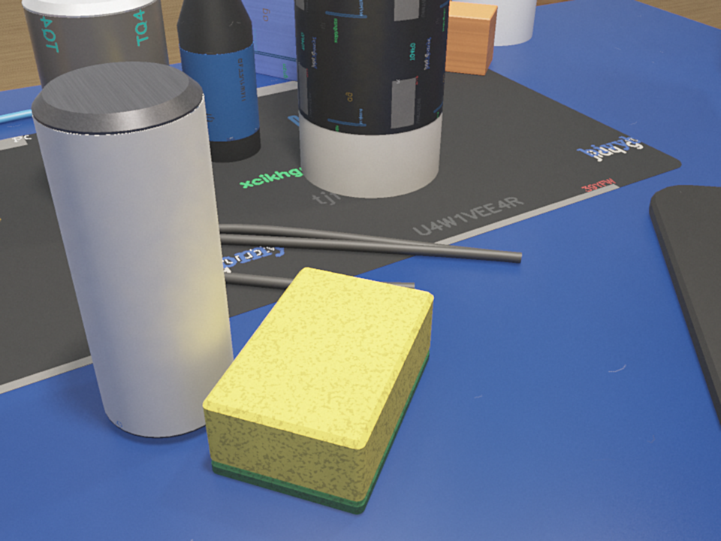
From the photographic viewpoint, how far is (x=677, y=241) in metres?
0.407

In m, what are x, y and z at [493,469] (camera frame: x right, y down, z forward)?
(0.050, 0.074, 0.292)

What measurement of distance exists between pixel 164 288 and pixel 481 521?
0.444ft

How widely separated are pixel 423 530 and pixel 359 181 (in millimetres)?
237

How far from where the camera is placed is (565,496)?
0.282 m

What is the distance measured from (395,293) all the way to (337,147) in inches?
6.02

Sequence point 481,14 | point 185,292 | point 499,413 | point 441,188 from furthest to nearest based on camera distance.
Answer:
point 481,14, point 441,188, point 499,413, point 185,292

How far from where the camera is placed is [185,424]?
0.298 m

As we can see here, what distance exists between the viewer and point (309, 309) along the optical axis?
31.4 centimetres

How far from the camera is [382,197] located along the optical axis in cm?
46.4

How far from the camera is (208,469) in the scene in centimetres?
29.1

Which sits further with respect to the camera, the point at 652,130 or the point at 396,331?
the point at 652,130

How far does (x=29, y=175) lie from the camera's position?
48.6 cm

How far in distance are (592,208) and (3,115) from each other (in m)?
0.403

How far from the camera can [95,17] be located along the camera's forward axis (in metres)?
0.366

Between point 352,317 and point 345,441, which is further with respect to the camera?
point 352,317

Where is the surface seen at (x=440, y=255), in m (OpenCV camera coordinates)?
(0.042, -0.008, 0.408)
